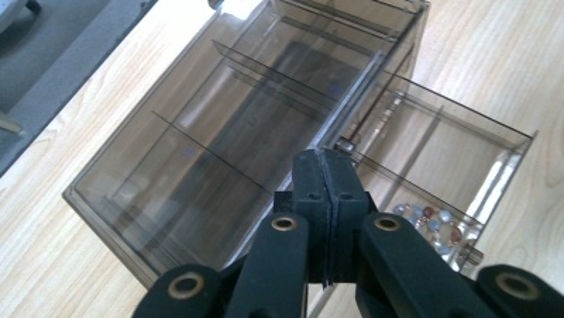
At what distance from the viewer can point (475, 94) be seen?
27.1cm

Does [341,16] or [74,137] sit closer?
[341,16]

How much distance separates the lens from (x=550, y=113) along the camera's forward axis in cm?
25.2

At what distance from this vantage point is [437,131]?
0.266m

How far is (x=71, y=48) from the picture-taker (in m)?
1.302

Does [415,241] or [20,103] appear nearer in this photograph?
[415,241]

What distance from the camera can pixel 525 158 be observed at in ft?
0.800

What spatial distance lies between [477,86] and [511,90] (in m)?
0.027

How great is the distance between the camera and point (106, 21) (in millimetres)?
1317

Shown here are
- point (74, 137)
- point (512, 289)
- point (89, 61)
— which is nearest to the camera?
point (512, 289)

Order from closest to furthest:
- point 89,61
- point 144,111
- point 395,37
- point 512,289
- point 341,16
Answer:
point 512,289, point 395,37, point 144,111, point 341,16, point 89,61

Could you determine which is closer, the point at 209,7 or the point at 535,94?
the point at 535,94

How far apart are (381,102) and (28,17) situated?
1879 millimetres

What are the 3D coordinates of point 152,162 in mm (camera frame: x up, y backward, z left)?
(-3, -246, 104)

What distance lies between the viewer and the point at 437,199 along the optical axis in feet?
0.811

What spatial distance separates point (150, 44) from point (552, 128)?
16.72 inches

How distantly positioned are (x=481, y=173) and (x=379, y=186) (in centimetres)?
8.2

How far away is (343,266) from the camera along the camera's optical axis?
0.083m

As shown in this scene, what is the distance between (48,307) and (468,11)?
497 mm

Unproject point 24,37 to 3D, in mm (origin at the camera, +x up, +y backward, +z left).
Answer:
(562, -1401, 1184)

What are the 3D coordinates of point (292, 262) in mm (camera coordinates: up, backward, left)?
(-20, -59, -2)

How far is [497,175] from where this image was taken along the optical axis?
9.61 inches

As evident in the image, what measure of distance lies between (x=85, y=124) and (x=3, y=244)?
148 mm
